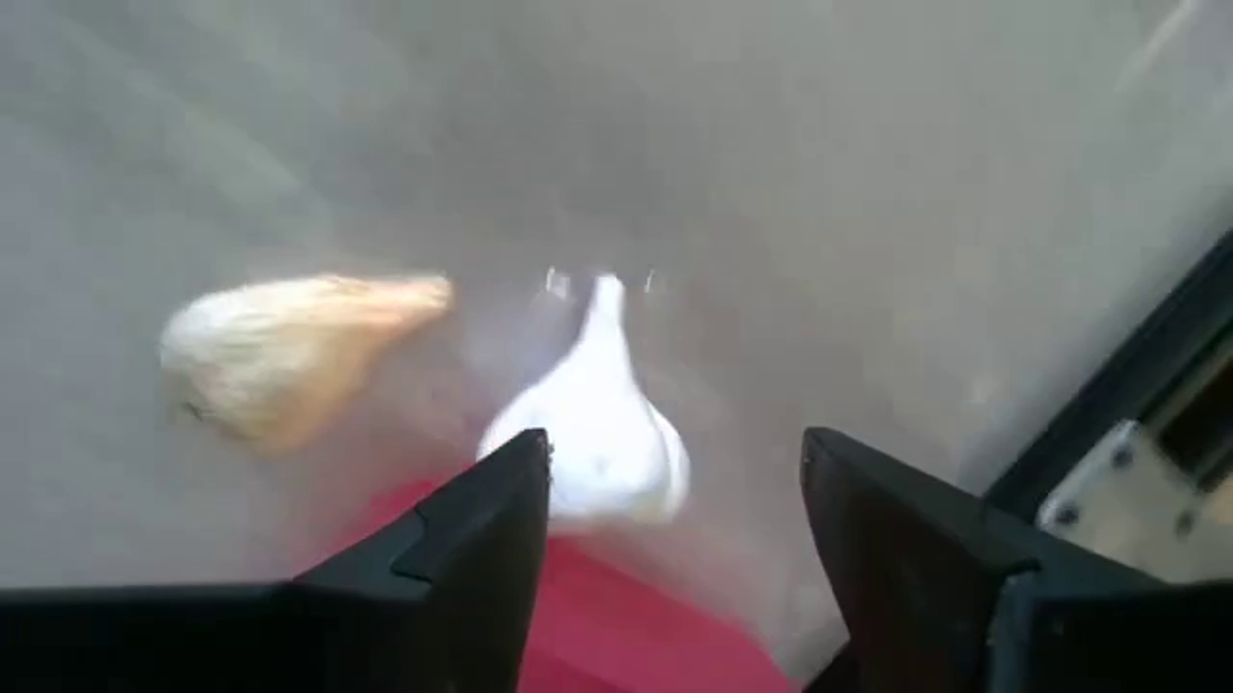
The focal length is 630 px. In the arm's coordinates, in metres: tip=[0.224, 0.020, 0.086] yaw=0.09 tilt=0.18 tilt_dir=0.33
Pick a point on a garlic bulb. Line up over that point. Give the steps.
Garlic bulb: pixel (594, 434)
Going straight down, the gripper lands at: (610, 314)
Error right in the image ≈ -0.011 m
Error up in the image ≈ -0.019 m
Image right, in the arm's axes = (cos(yaw), sin(yaw)) = (cos(0.09), sin(0.09)) = (0.996, 0.090)
Image up, in the arm's axes = (-sin(yaw), cos(yaw)) = (-0.090, 0.996)
Move = error right * image right + error up * image up = -0.011 * (0.996, 0.090) + (-0.019) * (-0.090, 0.996) = (-0.009, -0.020) m
Goal = tip + move = (0.224, 0.020) + (-0.009, -0.020) = (0.215, 0.000) m
Length of the move = sqrt((-0.009)^2 + (-0.020)^2) = 0.022 m
Lined up already (within 0.02 m)? 0.022 >= 0.02, so no
